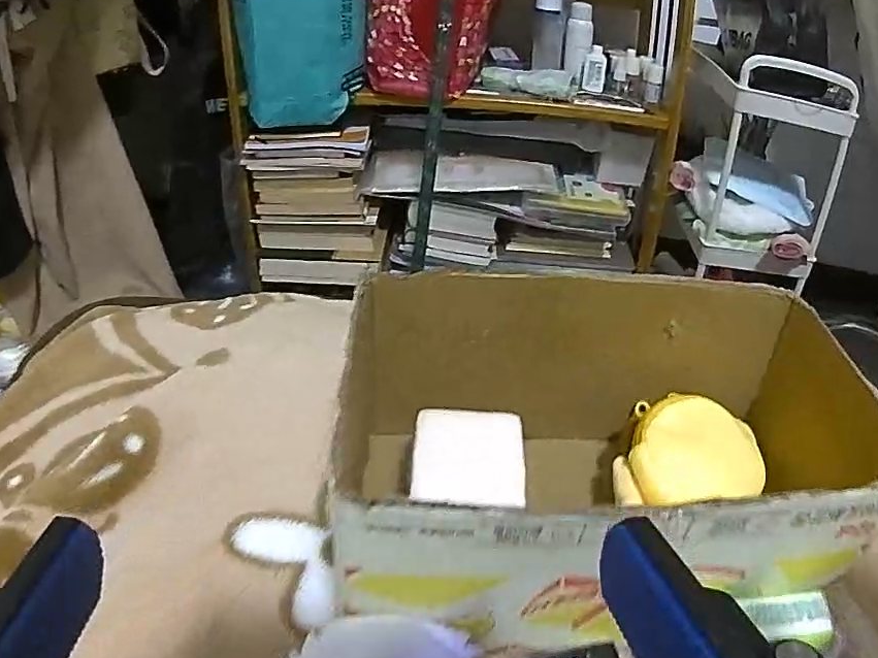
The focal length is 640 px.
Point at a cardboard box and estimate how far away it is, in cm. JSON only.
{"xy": [499, 573], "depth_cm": 21.1}
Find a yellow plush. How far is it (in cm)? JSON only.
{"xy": [692, 465], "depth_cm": 27.9}
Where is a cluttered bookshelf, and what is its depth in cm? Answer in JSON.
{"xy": [455, 84], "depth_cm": 86.6}
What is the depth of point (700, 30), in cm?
85.1
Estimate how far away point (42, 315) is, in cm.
100.0
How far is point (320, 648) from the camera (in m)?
0.218
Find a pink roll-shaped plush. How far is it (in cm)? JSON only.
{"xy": [467, 457], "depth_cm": 27.8}
